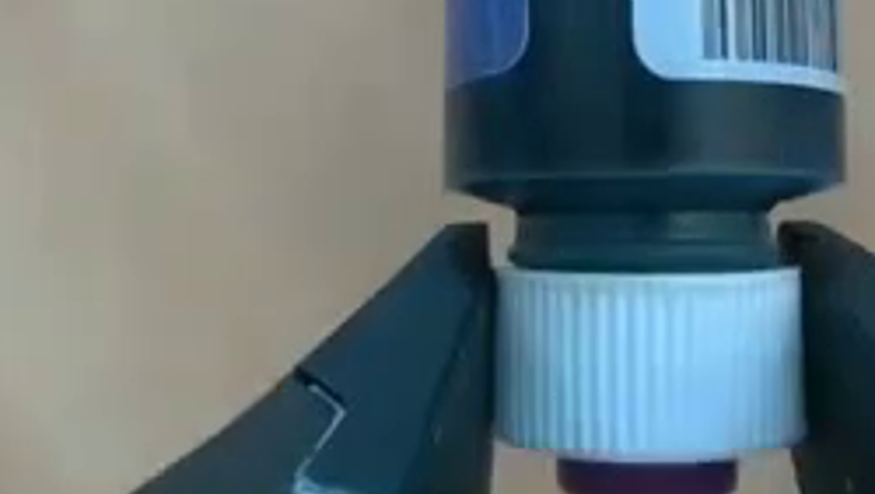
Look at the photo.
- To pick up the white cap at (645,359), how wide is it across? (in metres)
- Around 0.013 m, I'd say.
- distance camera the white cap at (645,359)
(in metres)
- Roughly 0.084 m.
